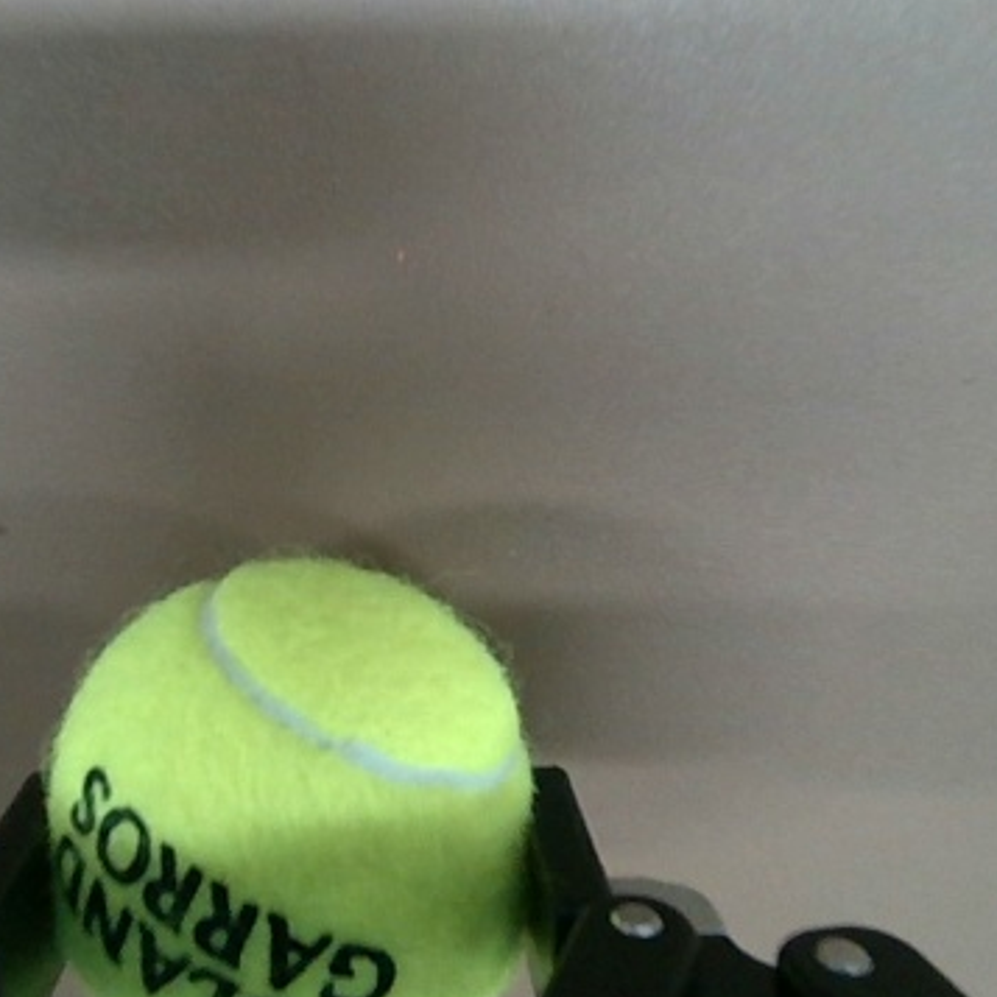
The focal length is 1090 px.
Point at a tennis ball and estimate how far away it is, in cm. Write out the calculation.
Pixel: (291, 766)
Opposite edges: (51, 826), (526, 826)
Size in the image = 526 - 51 = 475 px
Physical size ≈ 5.7 cm
Distance from the camera = focal length * physical size / size in the image = 1090 * 5.7 / 475 = 13.1 cm
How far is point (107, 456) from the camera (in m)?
0.167
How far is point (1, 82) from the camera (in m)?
0.147
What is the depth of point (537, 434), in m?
0.162
